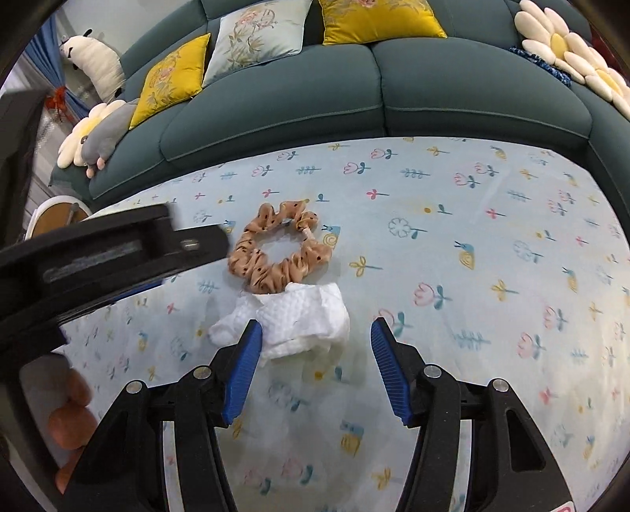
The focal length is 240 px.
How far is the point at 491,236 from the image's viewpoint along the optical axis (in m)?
0.141

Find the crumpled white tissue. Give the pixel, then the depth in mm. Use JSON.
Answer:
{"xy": [299, 323], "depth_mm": 118}

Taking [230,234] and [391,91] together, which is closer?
[230,234]

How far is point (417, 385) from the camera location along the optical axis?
73mm

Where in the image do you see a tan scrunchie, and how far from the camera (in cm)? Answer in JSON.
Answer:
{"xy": [276, 248], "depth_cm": 18.3}

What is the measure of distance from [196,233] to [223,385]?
6.4cm

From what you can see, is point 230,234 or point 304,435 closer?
point 304,435

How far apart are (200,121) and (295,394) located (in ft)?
2.438

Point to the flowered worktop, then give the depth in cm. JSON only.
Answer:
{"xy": [472, 244], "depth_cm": 14.3}

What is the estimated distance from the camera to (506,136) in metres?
0.430

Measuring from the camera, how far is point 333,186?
198 millimetres

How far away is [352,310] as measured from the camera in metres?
0.147

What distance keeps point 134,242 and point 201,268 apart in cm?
14.9

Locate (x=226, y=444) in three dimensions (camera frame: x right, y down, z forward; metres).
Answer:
(-0.060, 0.120, 0.124)

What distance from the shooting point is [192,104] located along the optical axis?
0.634 meters

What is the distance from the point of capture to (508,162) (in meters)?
0.164

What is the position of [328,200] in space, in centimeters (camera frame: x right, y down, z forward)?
(1.0, -5.2, 19.2)

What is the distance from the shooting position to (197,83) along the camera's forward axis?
69.1 centimetres

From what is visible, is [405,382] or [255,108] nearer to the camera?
[405,382]

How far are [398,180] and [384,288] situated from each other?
3.69 inches
